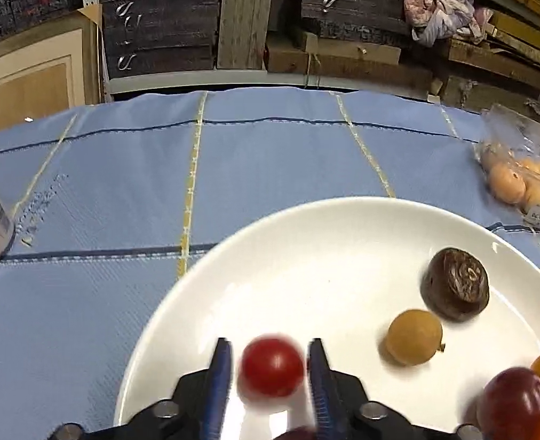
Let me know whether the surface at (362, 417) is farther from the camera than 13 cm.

No

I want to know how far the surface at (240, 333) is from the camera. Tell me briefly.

That's 14.2 cm.

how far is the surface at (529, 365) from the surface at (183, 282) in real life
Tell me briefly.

Around 20.3 cm, point to point.

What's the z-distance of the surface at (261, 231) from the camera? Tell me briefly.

Estimated at 16.3 cm.

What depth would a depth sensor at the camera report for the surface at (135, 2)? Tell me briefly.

83.8 cm from the camera.

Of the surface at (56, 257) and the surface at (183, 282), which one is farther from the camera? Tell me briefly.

The surface at (56, 257), it's more distant.

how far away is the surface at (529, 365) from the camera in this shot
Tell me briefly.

Roughly 13.7 cm from the viewpoint.

